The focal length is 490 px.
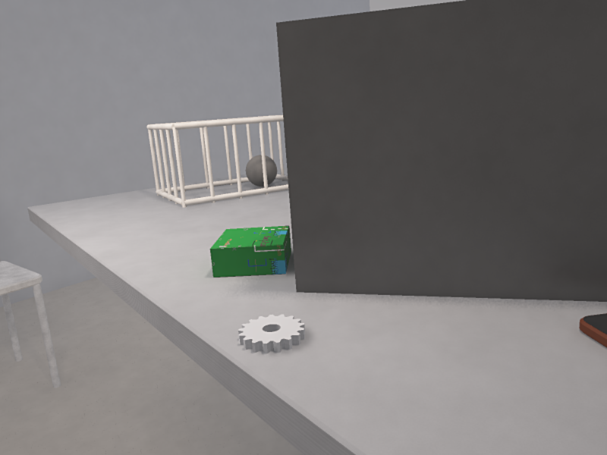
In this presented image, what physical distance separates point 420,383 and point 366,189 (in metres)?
0.16

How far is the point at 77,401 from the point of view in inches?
72.03

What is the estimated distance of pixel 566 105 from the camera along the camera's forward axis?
34.0 cm

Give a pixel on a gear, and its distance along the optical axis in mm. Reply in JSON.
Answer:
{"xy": [272, 334], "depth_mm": 334}

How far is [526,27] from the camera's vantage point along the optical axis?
0.34 metres

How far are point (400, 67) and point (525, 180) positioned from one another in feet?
0.40

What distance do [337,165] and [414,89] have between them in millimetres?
81

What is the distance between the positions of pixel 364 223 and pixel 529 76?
0.16m

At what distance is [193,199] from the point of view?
2.860ft

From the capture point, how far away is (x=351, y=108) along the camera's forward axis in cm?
37.7

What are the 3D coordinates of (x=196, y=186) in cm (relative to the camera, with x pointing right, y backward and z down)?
(-23.1, -105.7, -8.7)

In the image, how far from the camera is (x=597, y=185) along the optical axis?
13.68 inches

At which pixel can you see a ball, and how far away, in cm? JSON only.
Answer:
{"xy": [257, 172], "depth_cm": 100.6}

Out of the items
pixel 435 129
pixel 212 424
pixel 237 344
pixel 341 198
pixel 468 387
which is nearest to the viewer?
pixel 468 387

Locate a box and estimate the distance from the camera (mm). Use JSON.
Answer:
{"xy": [251, 252], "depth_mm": 471}

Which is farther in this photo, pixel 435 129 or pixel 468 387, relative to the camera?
pixel 435 129

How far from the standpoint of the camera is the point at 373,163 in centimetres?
38.3

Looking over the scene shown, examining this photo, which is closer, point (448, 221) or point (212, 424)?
point (448, 221)

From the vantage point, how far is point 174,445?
1.55 m

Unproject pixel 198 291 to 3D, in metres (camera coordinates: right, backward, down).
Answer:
(-0.095, -0.445, 0.058)
